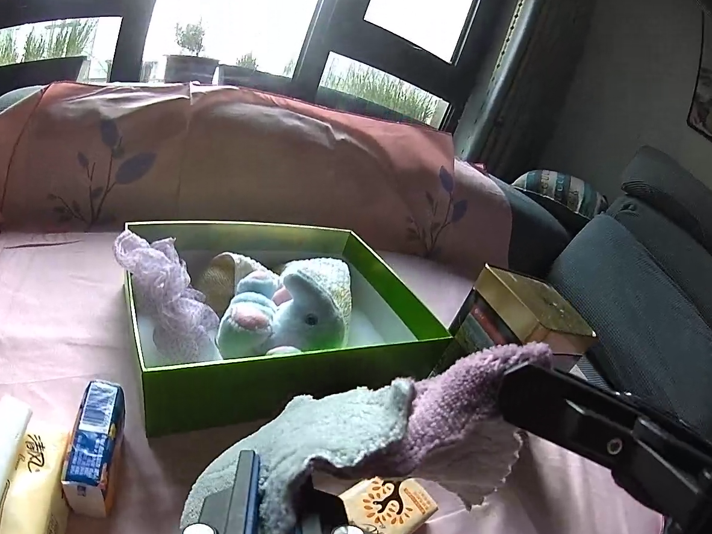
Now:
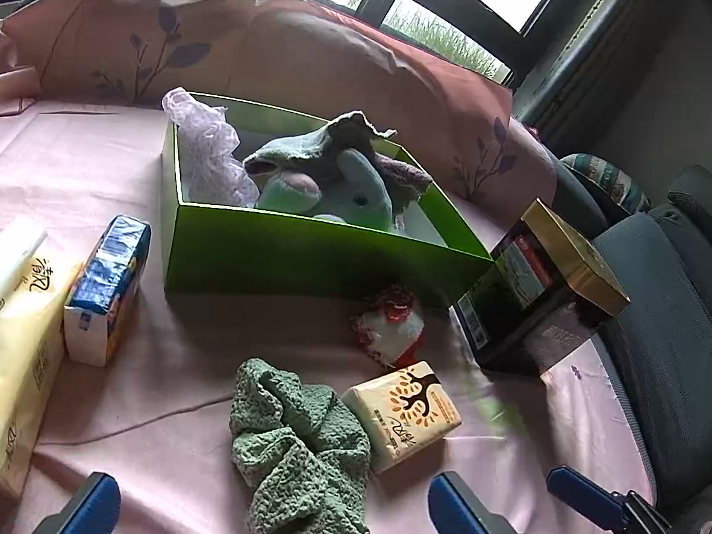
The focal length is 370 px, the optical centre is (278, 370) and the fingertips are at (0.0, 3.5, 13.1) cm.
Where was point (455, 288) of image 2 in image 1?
[419, 371]
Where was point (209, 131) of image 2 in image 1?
[160, 279]
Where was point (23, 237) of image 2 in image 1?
[13, 419]
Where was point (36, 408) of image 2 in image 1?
out of view
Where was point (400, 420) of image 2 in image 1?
[375, 525]
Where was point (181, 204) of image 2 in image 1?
[144, 370]
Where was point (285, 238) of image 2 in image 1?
[245, 378]
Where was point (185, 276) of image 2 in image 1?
[162, 425]
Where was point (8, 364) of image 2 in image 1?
out of view
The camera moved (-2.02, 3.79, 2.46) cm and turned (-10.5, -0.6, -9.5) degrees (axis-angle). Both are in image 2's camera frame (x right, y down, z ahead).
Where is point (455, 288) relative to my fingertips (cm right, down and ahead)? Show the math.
Same point in image 1: (419, 371)
Lens distortion: too large to triangulate
Depth ≈ 30.6 cm
Right of the camera ≈ 16.2 cm
Down from the camera ≈ -7.5 cm
From the fingertips = (right, down, depth) - fingertips = (16.2, -7.5, 30.6) - (0.0, 3.5, 13.1) = (16.2, -11.0, 17.5) cm
Would closing now pinch that exact spot? no
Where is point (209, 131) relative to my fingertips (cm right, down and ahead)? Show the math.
Same point in image 1: (160, 279)
Lens distortion: too large to triangulate
Depth ≈ 20.8 cm
Right of the camera ≈ -4.6 cm
Down from the camera ≈ -16.1 cm
From the fingertips = (right, down, depth) - fingertips = (-4.6, -16.1, 20.8) - (0.0, 3.5, 13.1) = (-4.6, -19.6, 7.7) cm
Would closing now pinch that exact spot? no
